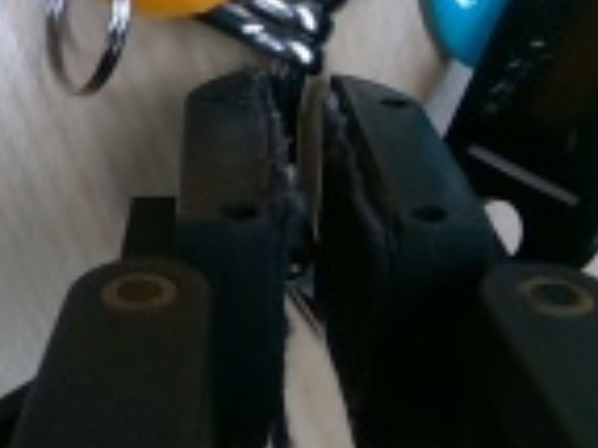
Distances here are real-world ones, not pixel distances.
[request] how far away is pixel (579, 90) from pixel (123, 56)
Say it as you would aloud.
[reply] five centimetres
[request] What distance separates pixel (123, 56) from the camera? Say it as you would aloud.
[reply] ten centimetres
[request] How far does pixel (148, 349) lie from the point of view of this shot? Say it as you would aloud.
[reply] seven centimetres
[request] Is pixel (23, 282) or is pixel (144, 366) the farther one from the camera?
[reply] pixel (23, 282)
